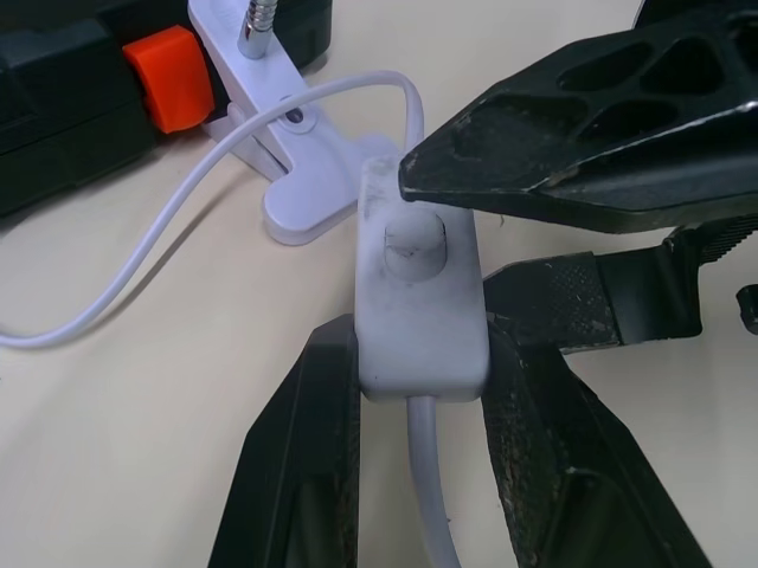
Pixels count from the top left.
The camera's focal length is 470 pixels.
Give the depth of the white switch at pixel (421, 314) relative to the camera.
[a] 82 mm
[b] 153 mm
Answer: [a]
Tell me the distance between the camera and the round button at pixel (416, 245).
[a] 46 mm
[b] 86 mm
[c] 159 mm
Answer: [b]
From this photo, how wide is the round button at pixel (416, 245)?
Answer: 11 mm
